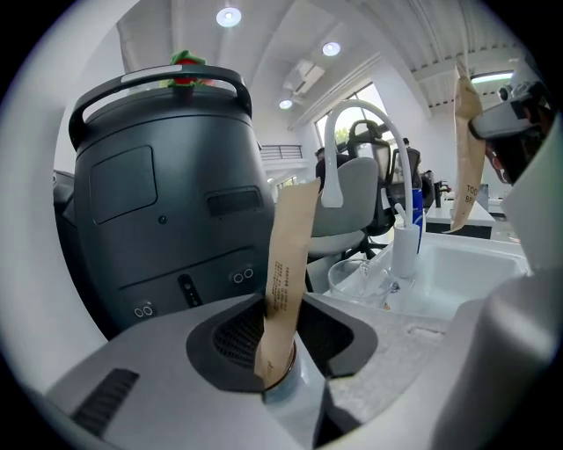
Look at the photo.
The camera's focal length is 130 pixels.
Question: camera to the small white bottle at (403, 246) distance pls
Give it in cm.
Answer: 21.6

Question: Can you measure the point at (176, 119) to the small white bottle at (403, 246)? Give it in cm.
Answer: 54.6

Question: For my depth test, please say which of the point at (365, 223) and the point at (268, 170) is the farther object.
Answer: point at (268, 170)

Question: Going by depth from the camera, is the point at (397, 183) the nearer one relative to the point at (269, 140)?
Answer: yes

